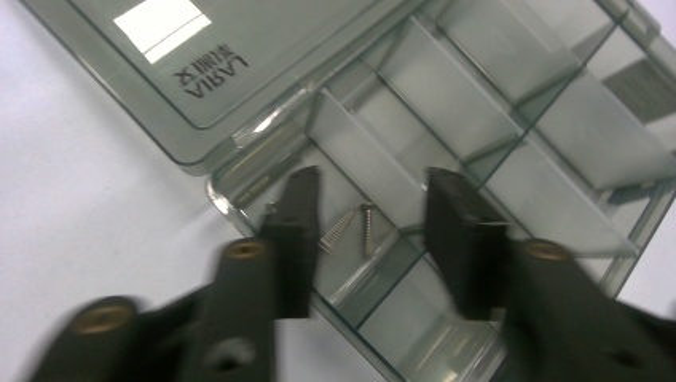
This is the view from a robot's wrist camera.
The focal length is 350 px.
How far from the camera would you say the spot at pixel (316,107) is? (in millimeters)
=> 128 millimeters.
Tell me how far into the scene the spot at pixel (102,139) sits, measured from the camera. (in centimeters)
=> 13.9 centimeters.
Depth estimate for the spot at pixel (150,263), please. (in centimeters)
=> 13.3 centimeters.
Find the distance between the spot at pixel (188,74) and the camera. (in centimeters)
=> 13.3 centimeters.
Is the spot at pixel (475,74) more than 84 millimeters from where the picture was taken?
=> Yep.
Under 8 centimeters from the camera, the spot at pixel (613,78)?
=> Nope.
